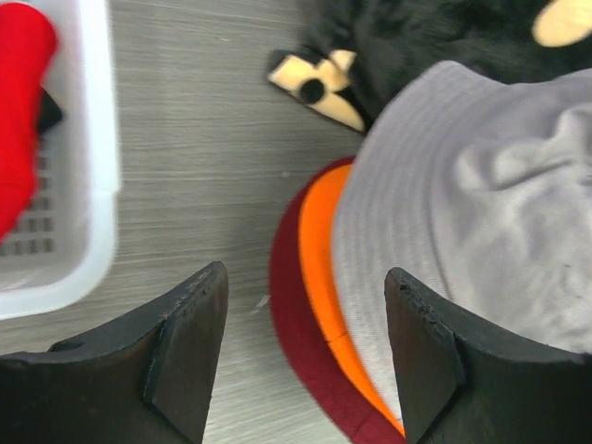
When the red hat near (4, 53) is moved to the pale grey hat near (526, 188), does it go right or left in the photo? Format: JSON
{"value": "right"}
The pale grey hat near (526, 188) doesn't move, so does the red hat near (4, 53) have to travel farther from the camera or closer to the camera to get to it? Format: JSON
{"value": "closer"}
